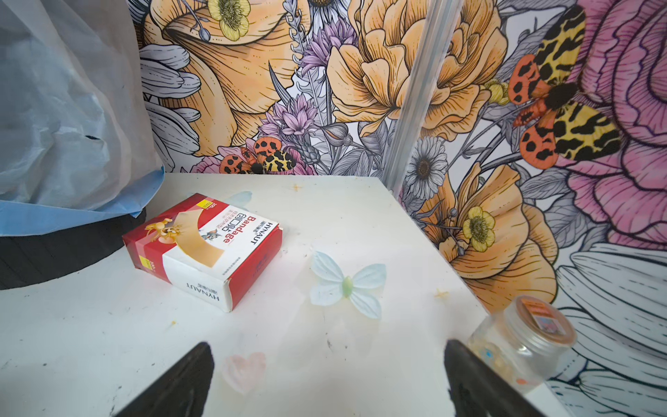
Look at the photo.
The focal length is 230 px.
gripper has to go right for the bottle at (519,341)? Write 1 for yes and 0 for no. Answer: 1
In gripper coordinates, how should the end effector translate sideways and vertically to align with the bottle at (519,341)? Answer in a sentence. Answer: It's 14.0 cm to the right and 6.4 cm down in the gripper's frame.
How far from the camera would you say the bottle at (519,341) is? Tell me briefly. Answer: 17.1 cm from the camera.
